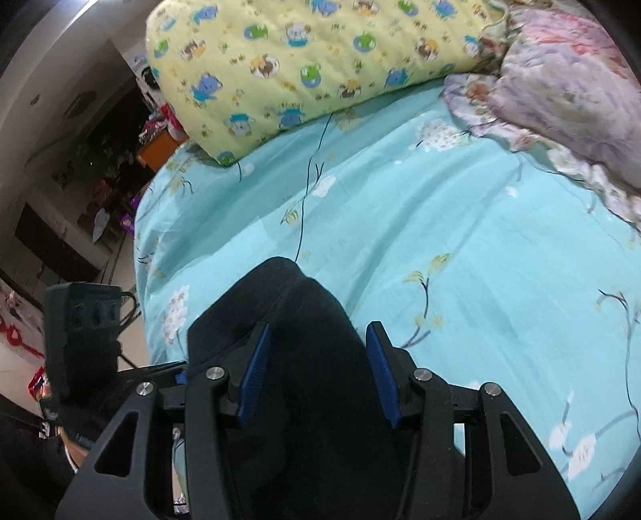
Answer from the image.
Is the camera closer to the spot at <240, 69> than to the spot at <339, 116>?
Yep.
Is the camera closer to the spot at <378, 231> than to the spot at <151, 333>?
Yep.
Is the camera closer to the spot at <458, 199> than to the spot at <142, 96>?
Yep.
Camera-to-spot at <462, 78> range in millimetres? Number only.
194
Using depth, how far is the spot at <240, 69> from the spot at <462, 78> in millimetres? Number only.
255
